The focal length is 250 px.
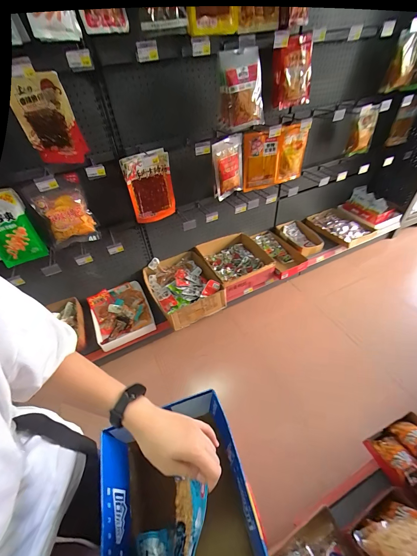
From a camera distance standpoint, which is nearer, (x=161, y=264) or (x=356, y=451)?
(x=356, y=451)

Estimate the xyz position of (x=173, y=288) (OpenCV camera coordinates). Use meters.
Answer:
(-0.192, 0.056, 1.374)

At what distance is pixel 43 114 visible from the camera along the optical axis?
804 mm

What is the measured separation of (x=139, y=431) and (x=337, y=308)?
1.459 meters

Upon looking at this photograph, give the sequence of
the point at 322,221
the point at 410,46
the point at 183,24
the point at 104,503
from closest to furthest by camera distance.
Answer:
the point at 104,503 < the point at 183,24 < the point at 410,46 < the point at 322,221

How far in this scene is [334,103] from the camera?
48.33 inches

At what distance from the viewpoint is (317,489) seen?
1.020 m

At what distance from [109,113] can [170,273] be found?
790mm

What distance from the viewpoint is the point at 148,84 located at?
95.3 centimetres

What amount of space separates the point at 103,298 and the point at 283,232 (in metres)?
1.156

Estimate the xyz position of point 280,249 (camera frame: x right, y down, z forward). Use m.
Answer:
(0.450, -0.176, 1.592)

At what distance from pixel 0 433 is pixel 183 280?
46.32 inches

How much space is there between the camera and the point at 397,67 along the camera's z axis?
123.7cm

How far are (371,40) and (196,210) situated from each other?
1.073 m

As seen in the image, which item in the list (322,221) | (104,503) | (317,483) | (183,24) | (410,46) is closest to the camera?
(104,503)

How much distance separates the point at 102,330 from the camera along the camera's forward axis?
4.199ft

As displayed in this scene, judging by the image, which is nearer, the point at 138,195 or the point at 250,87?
the point at 250,87

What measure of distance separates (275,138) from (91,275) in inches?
43.95

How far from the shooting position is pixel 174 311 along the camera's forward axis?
1.216 metres

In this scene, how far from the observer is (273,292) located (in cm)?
161.6

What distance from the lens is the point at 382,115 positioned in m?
1.297

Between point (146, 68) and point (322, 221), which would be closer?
point (146, 68)

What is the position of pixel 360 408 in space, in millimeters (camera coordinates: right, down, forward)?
(701, 601, 1166)
